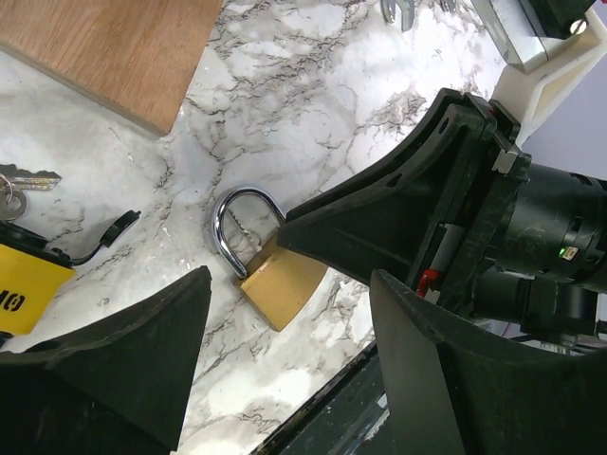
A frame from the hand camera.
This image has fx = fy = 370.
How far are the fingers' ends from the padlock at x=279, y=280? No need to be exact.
0.11 m
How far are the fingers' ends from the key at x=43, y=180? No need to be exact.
0.13 m
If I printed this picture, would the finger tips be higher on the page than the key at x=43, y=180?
no
